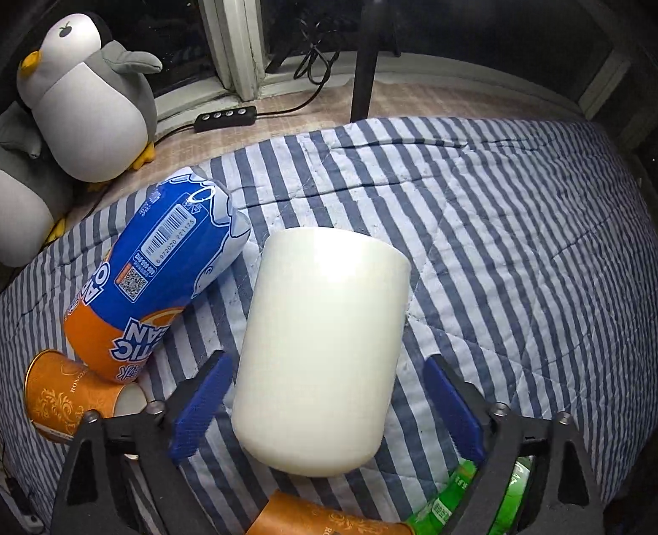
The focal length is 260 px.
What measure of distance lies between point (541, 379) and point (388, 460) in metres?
0.14

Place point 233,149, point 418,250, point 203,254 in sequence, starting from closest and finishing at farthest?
point 203,254 → point 418,250 → point 233,149

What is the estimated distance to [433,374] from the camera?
9.5 centimetres

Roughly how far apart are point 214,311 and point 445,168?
0.22 metres

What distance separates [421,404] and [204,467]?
0.16 meters

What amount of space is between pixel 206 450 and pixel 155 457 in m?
0.11

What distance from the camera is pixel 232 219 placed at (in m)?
0.13

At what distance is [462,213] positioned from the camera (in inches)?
7.59

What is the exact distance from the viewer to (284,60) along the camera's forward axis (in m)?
0.24

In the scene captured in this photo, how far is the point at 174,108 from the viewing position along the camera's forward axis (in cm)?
23.8

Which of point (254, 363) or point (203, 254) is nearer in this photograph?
point (254, 363)

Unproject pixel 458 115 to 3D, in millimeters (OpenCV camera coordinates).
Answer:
(168, -201, 268)

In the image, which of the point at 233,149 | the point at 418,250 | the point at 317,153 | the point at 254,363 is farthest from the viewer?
the point at 233,149

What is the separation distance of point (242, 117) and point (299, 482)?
327 millimetres

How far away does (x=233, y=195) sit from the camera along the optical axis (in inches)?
7.43

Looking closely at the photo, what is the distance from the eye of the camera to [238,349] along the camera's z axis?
15.4 cm

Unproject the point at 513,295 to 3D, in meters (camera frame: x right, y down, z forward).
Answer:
(0.150, 0.021, 0.172)

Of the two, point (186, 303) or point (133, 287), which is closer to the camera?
point (133, 287)

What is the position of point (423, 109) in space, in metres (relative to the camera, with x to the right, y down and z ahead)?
(0.117, -0.197, 0.264)

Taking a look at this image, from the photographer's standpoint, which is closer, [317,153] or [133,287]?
[133,287]

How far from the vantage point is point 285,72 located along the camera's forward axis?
25.5 cm

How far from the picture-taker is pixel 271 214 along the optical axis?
185 millimetres

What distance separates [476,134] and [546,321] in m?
0.20
